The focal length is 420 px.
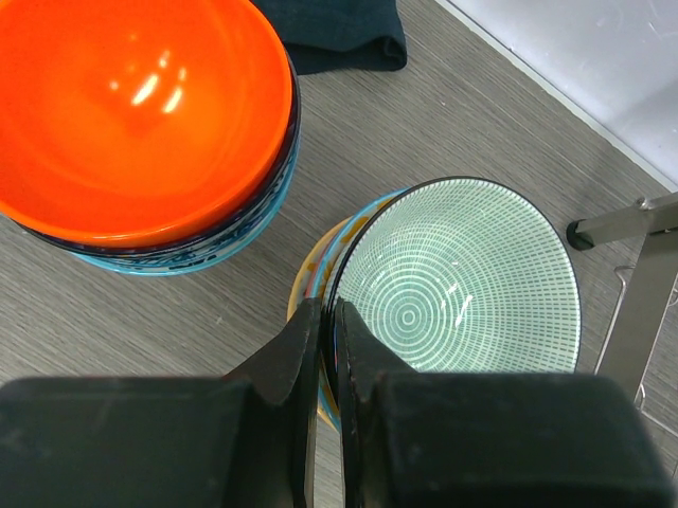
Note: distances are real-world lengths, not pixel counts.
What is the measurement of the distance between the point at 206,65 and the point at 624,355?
26.5 centimetres

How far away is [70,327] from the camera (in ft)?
0.742

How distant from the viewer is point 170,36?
15.7 centimetres

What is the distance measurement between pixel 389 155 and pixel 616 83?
19.8cm

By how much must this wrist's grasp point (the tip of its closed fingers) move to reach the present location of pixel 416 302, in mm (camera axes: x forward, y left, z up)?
(43, -41, -2)

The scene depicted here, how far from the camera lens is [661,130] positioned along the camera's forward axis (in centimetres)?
33.5

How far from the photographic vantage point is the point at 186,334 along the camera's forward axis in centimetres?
23.9

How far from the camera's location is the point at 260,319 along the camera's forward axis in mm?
250

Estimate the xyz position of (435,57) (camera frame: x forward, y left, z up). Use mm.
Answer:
(311, -77, 152)

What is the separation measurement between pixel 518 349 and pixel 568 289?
0.034 metres

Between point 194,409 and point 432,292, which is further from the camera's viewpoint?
point 432,292

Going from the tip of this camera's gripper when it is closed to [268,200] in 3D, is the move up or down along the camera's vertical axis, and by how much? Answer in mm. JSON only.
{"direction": "up", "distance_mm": 40}

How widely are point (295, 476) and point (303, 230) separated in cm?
19.8

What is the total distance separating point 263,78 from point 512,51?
0.895 feet

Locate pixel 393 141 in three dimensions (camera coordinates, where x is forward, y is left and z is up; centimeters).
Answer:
(29.1, -4.2, 8.2)

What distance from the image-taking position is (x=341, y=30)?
0.260 m

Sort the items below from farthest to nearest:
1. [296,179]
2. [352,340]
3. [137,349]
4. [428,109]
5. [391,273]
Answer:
[428,109], [296,179], [137,349], [391,273], [352,340]

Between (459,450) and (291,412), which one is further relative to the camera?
(291,412)

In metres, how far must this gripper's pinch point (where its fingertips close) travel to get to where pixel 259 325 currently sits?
0.111

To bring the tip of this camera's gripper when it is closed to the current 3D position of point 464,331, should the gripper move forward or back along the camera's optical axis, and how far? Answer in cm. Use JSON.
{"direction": "forward", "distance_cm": 4.4}

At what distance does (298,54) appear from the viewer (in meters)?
0.271

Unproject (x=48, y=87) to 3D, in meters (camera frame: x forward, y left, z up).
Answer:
(0.151, 0.105, 0.063)

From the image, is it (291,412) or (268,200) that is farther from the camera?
(268,200)

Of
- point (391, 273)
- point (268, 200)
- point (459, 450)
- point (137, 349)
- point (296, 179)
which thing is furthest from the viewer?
point (296, 179)

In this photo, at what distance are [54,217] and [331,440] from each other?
0.625 feet

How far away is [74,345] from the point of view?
0.225 meters

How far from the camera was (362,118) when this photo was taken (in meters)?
0.288
